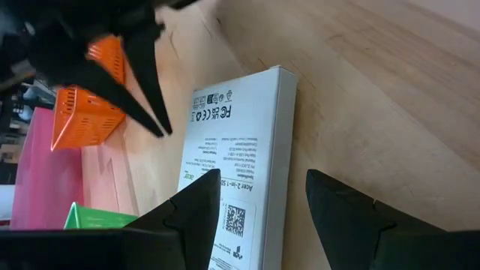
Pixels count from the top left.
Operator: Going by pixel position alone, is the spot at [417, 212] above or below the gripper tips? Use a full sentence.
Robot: In the image, the spot at [417, 212] is below the gripper tips.
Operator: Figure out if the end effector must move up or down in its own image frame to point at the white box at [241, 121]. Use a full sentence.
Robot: The gripper, to aim squarely at the white box, must move in the image up.
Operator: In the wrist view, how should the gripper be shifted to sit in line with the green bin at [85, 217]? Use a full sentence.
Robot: The horizontal and vertical correction to target the green bin is 5 inches to the left and 3 inches down.
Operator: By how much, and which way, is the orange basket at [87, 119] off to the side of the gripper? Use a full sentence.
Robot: Laterally, the orange basket lies away from the gripper tips by 8 inches to the left.
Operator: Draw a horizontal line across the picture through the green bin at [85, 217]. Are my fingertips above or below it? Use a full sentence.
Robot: The fingertips appear above the green bin at [85, 217] in the picture.
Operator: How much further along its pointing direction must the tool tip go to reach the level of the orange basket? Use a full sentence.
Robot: Only counting the approach direction, the orange basket is forward of the fingertip plane by 7 inches.
